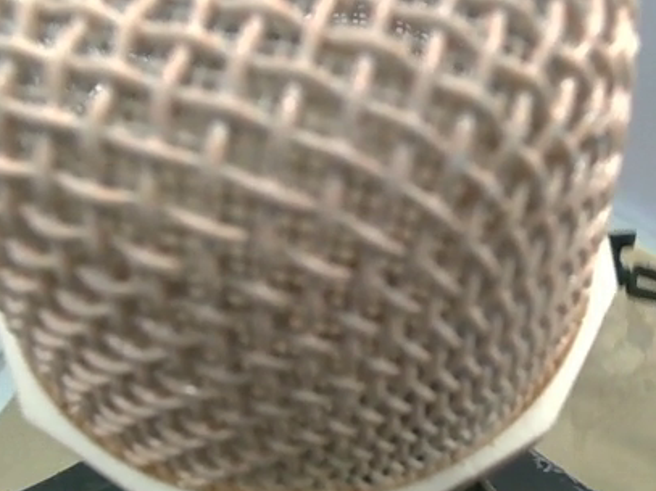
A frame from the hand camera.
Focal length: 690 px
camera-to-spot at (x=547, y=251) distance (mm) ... 61
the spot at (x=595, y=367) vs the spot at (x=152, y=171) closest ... spot at (x=152, y=171)
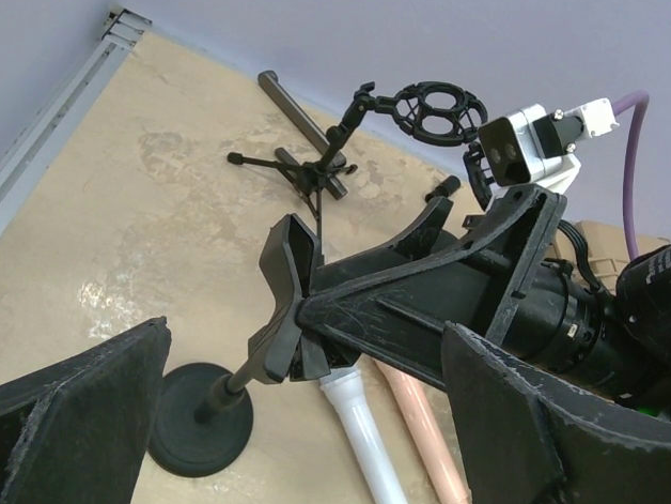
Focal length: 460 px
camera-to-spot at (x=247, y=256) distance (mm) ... 570
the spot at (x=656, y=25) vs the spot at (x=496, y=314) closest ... spot at (x=496, y=314)
